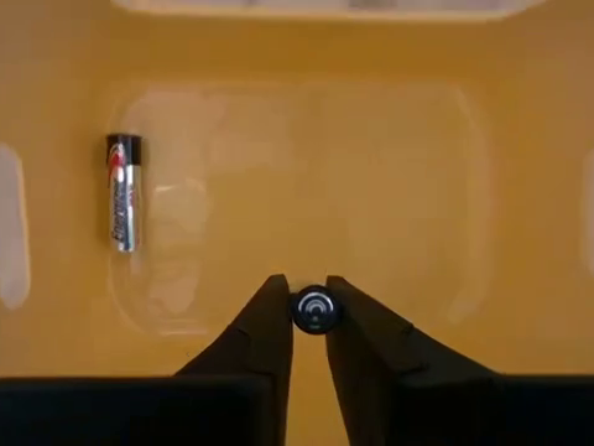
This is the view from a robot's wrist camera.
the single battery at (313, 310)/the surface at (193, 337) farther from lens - The surface at (193, 337).
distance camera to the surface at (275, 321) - 3 in.
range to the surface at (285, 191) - 7 in.
